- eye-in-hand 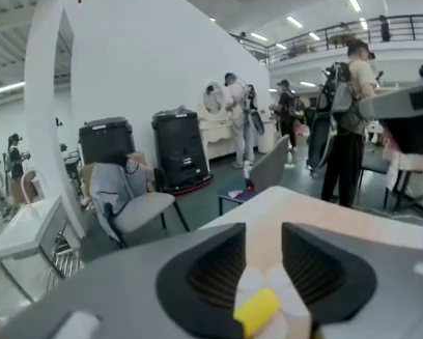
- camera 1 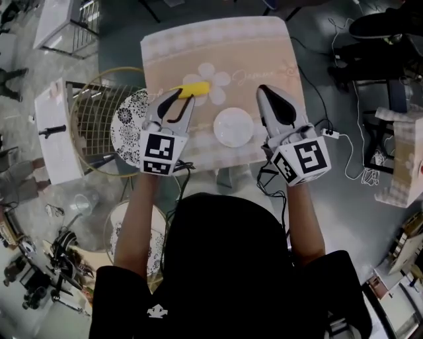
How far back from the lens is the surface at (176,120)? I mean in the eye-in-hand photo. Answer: 1.82 m
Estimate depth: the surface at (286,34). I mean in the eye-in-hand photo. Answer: 5.09 m
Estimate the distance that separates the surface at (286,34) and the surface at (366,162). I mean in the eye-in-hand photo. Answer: 7.70 m
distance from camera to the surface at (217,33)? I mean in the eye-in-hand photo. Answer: 2.46 m
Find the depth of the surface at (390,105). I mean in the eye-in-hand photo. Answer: 0.08 m
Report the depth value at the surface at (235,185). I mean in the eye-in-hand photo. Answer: 1.19 m
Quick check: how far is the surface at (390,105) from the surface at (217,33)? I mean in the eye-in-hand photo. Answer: 3.53 m
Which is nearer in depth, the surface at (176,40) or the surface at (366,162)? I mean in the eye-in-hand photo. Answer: the surface at (366,162)
